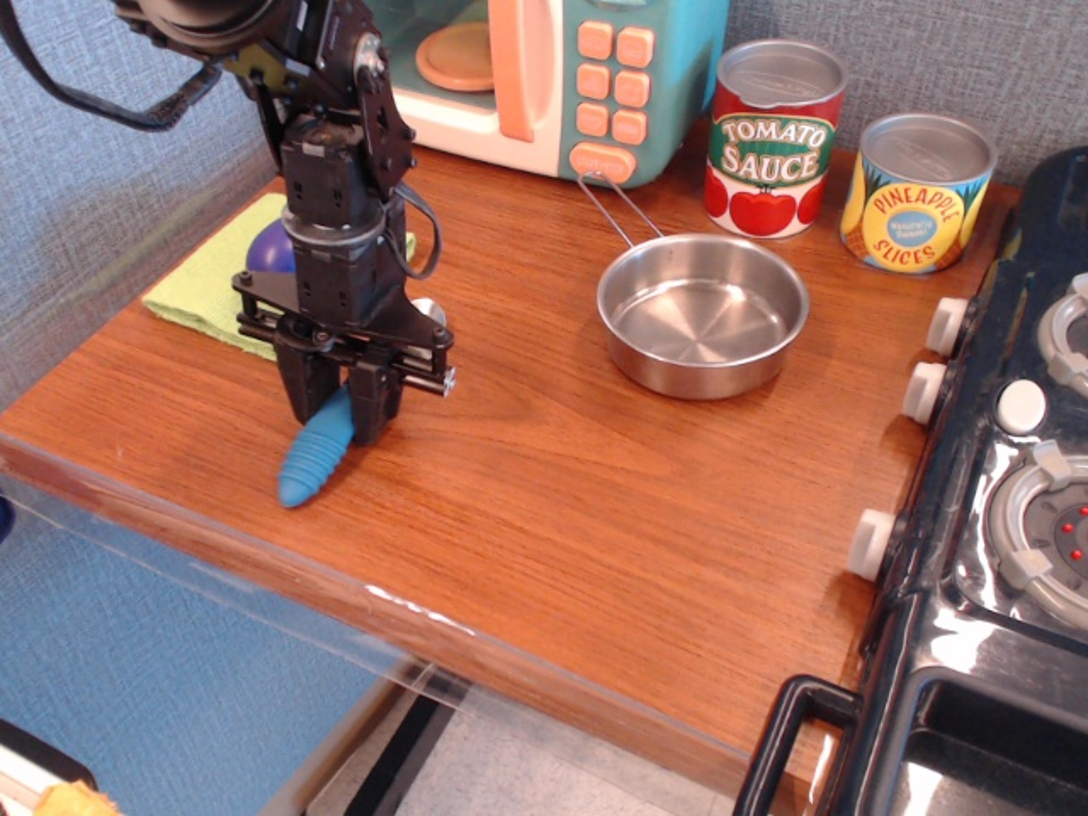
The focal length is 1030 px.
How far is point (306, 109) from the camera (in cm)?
40.7
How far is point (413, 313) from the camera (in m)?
0.435
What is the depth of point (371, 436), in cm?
45.8
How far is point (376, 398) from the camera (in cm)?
44.0
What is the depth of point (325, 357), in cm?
45.0
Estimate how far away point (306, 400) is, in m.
0.460
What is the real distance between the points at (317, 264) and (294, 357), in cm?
5.1
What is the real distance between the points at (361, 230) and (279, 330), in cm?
7.2
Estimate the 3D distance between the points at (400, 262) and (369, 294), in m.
0.027
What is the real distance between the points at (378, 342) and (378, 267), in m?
0.032
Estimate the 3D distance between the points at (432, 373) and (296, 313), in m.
0.062
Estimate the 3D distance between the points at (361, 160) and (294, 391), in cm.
11.9
